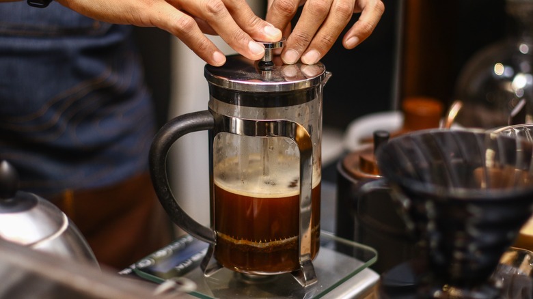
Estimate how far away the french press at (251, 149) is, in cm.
74.0
